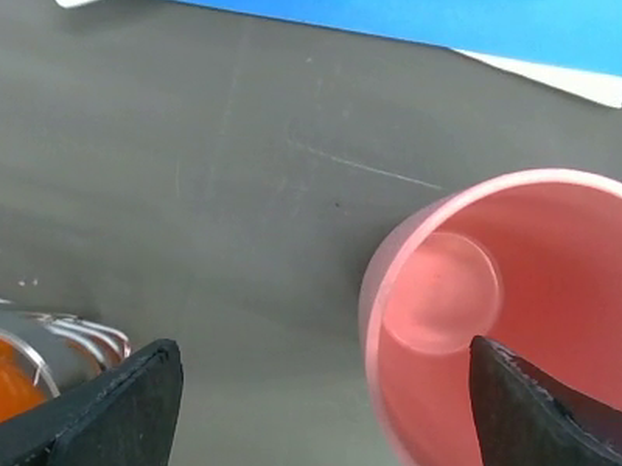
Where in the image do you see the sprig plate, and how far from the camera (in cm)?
I can't spot any sprig plate.

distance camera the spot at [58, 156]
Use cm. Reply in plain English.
I'd estimate 22.5 cm.

